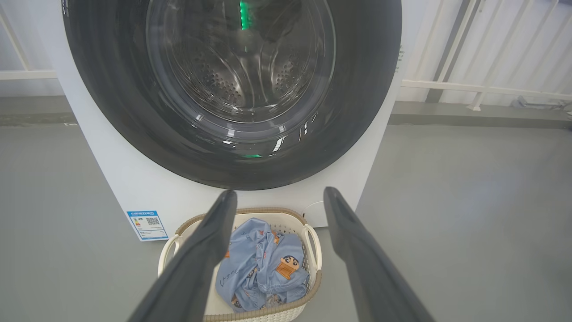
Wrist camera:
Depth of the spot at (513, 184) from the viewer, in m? Roughly 0.876 m.
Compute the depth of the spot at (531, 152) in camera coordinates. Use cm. Approximately 113.1 cm.
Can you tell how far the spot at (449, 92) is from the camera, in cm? Approximately 140.0 cm.
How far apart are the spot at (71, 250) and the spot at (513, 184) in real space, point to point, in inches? Just about 60.2 in.
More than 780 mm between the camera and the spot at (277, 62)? no
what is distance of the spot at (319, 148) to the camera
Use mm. The spot at (319, 148) sits about 417 mm away.
